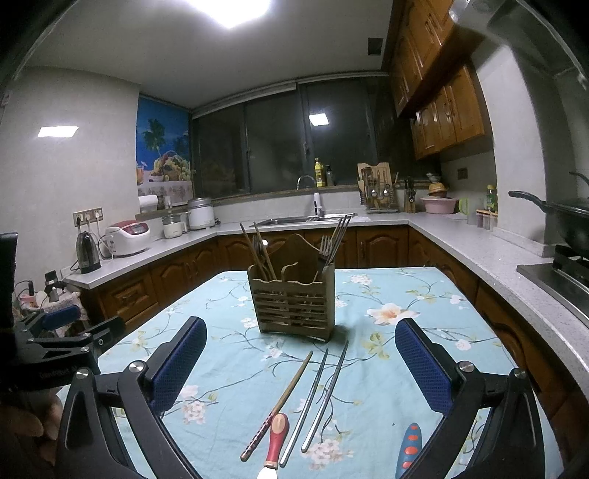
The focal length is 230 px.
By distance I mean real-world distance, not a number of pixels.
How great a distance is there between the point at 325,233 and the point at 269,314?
1.158m

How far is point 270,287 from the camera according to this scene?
1.313 feet

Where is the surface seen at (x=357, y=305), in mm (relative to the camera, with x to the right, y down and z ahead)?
(133, 120, 498)

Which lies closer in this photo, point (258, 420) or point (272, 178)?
point (258, 420)

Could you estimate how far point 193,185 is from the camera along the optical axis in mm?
2371

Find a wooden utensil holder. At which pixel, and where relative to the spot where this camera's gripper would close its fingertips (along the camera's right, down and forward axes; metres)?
(293, 300), offset (-0.011, 0.047, 0.263)

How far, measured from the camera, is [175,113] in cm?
190.6

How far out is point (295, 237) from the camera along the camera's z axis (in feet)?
1.422

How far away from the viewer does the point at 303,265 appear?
43.4 cm

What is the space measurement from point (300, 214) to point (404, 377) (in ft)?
6.217

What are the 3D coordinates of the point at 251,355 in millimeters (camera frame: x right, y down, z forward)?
(-82, 178, 363)

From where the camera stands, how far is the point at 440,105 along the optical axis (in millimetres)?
967

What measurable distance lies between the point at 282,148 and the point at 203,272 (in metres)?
1.441

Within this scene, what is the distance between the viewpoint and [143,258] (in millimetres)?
1027

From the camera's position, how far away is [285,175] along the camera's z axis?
2185mm

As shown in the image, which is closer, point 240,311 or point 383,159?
point 240,311

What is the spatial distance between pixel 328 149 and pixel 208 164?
1367mm

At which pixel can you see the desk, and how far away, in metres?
(423, 295), 0.491 metres

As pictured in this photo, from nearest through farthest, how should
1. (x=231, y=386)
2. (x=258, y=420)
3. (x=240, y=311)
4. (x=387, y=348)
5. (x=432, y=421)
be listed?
1. (x=432, y=421)
2. (x=258, y=420)
3. (x=231, y=386)
4. (x=387, y=348)
5. (x=240, y=311)
